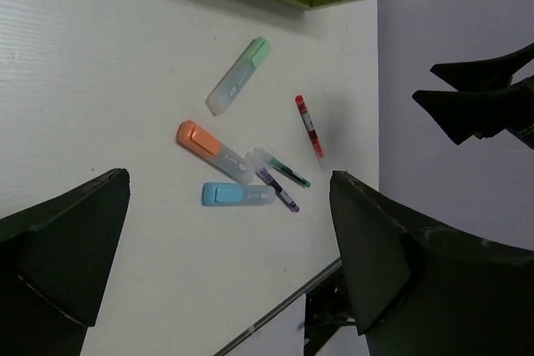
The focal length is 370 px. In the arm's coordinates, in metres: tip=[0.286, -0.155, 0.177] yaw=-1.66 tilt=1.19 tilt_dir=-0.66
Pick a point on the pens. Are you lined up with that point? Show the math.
Pens: at (243, 173)
Where the gripper would land if lowered straight down: (41, 162)
Gap right in the picture ≈ 0.218 m
Gap up in the picture ≈ -0.022 m
Picture right, in the arm's axes = (cos(yaw), sin(yaw)) = (cos(-1.66), sin(-1.66)) = (-0.089, -0.996)
Picture up, in the arm's axes = (-sin(yaw), cos(yaw)) = (0.996, -0.089)
Move = gap right × picture right + gap up × picture up = 0.218 × (-0.089, -0.996) + (-0.022) × (0.996, -0.089) = (-0.041, -0.215) m
Goal = tip + move = (0.286, -0.155) + (-0.041, -0.215) = (0.245, -0.370) m
Length of the move = √((-0.041)² + (-0.215)²) = 0.219 m
Lined up (within 0.02 m)? 0.219 ≥ 0.02, so no
